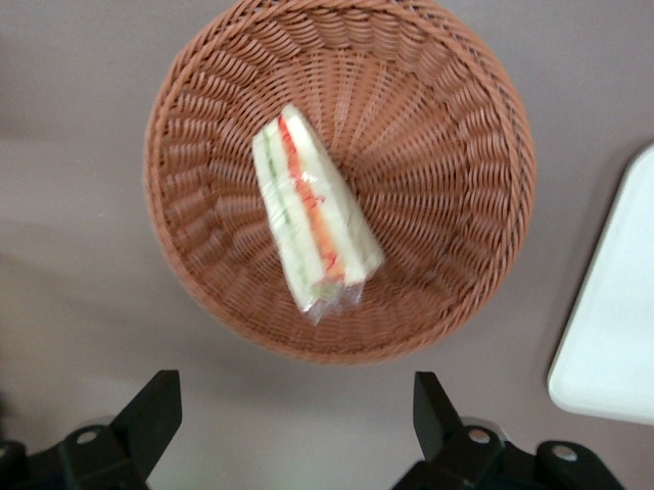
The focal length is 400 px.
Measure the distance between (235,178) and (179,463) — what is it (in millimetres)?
393

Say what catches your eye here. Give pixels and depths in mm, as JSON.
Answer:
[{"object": "basket", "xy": [429, 123], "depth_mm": 308}, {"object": "sandwich", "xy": [312, 218], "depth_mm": 259}]

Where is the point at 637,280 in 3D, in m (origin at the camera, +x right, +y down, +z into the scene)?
(0.271, 0.026, 0.348)

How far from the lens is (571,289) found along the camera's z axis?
36.0cm

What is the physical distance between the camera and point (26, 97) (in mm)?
350

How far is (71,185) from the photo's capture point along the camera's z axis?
0.38m

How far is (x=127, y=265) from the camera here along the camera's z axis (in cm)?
40.4

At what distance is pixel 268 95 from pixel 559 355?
357mm

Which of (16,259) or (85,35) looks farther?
(16,259)

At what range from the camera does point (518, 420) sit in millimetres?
420

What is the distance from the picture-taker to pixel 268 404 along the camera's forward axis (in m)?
0.45

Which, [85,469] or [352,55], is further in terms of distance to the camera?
[352,55]

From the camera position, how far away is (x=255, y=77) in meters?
0.31

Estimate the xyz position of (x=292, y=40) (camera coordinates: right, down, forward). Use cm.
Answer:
(-2.7, -15.3, 28.7)

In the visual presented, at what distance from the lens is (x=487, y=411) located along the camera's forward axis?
42.1cm

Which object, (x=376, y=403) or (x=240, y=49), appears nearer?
(x=240, y=49)

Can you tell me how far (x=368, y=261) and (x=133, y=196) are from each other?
9.75 inches

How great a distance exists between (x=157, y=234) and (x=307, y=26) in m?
0.20
